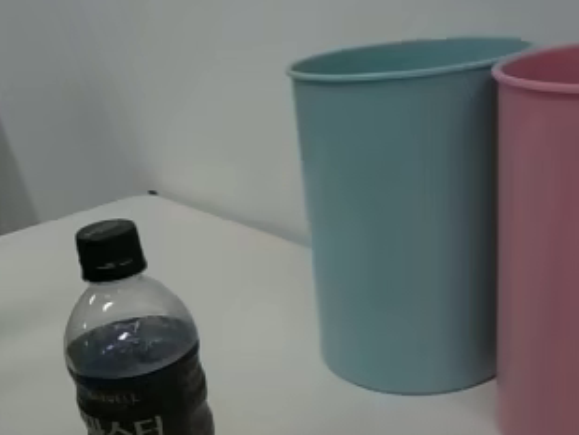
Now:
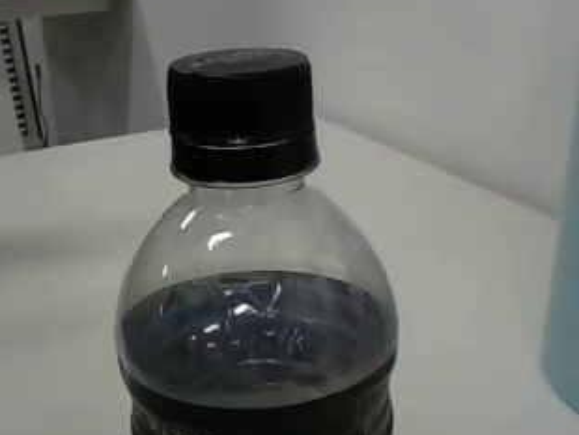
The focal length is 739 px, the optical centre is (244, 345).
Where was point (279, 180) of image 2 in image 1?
[130, 277]
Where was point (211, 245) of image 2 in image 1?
[105, 309]
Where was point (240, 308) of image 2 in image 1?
[122, 336]
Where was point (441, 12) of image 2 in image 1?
[237, 117]
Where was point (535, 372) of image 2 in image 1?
[317, 358]
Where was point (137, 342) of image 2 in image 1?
[77, 358]
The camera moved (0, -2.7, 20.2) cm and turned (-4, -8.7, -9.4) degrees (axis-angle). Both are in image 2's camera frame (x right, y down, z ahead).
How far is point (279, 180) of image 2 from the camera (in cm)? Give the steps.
Match in image 1: (130, 277)
Lens distortion: small
Without the rotation = (130, 277) rotated by (4, 8.7, 9.4) degrees = (259, 217)
Parallax in y = 217 − 180 = 37 px
Pixels from centre = 217 − 345 = -128 px
Depth = (focal length × move down − pixels from centre × move ahead) / parallax = (739 × (-2.7) − (-128) × 20.2) / 37 = (-1995.3 − (-2585.6)) / 37 = 590.3 / 37 = 16.0 cm
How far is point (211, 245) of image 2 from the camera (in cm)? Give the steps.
Match in image 1: (105, 309)
Lens distortion: small
Without the rotation = (105, 309) rotated by (4, 8.7, 9.4) degrees = (230, 245)
Parallax in x = 230 − 211 = 19 px
Pixels from centre = 230 − 244 = -14 px
Depth = (focal length × move right − pixels from centre × move ahead) / parallax = (739 × 0 − (-14) × 20.2) / 19 = (0 − (-282.8)) / 19 = 282.8 / 19 = 14.9 cm
